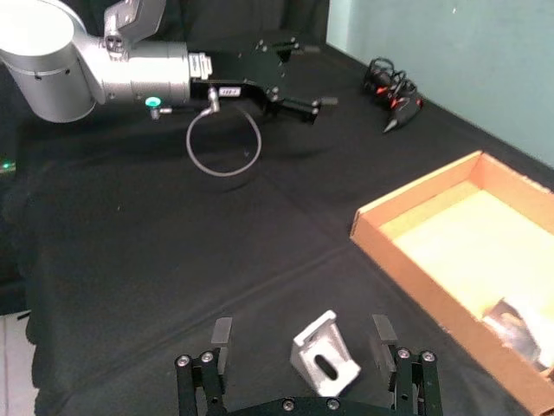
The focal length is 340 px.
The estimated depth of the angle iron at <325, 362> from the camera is 25.3 centimeters.
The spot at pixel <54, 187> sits 37.3 centimeters from the camera.
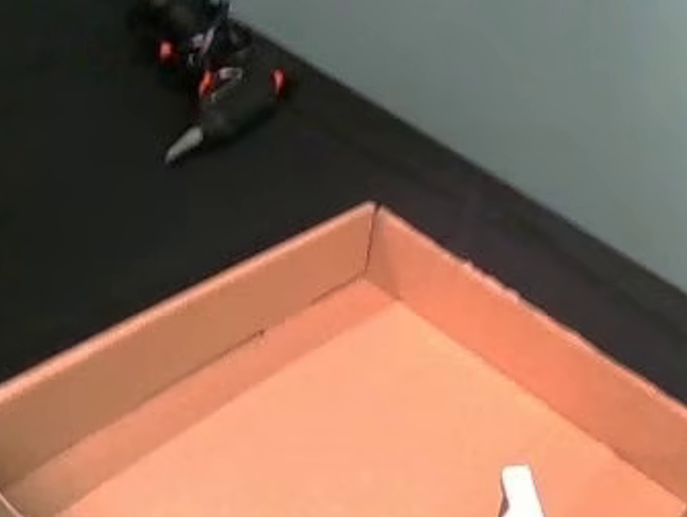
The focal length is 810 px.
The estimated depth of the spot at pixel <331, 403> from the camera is 32.8 centimeters.
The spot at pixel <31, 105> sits 47.7 centimeters from the camera.
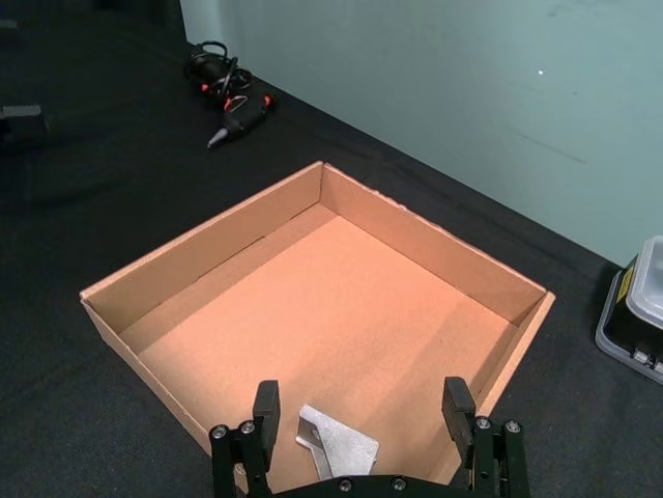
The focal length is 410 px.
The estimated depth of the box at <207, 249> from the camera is 27.5 centimeters.
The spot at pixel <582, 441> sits 23.2 centimeters from the camera.
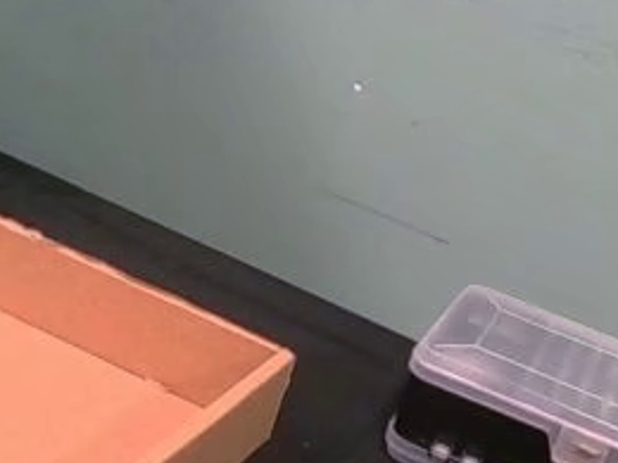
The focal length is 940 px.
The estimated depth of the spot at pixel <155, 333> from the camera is 37.4 centimeters.
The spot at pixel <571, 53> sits 65.8 centimeters from the camera.
